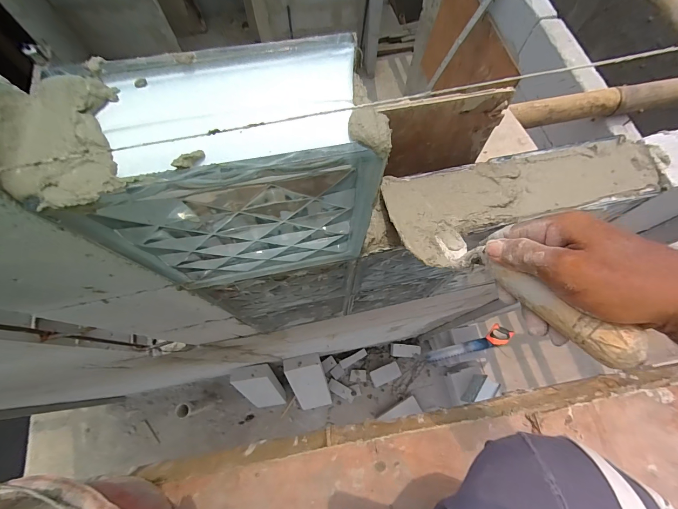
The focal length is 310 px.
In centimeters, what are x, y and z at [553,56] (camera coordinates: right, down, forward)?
(77.0, -71.2, 112.1)

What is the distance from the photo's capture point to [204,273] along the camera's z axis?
307 millimetres

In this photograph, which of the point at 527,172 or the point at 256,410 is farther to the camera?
the point at 256,410

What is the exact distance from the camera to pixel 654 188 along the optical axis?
37.8cm

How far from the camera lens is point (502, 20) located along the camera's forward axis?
1287 millimetres

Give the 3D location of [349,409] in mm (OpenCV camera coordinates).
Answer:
(76, 1119, 2256)

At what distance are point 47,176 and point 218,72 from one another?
4.16 inches

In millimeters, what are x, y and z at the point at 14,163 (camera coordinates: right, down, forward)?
(-154, -43, 148)

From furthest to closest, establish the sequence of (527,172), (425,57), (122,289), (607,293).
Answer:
(425,57)
(527,172)
(122,289)
(607,293)

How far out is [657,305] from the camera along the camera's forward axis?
0.173m

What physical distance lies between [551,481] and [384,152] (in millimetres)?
181

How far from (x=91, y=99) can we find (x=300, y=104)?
0.114 meters

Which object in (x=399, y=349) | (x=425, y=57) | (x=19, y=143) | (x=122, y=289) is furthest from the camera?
(x=399, y=349)

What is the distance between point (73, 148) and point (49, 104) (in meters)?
0.037

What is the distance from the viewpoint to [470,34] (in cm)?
146.0

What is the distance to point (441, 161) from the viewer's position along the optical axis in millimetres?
423

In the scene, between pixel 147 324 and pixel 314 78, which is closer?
pixel 314 78

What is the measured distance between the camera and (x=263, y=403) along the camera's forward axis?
7.015 feet

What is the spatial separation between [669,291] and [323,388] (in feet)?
7.324

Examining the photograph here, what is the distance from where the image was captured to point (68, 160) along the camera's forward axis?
155 mm

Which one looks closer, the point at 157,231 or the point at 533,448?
the point at 533,448

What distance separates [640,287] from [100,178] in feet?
0.964

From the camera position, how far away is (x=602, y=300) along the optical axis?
184 mm
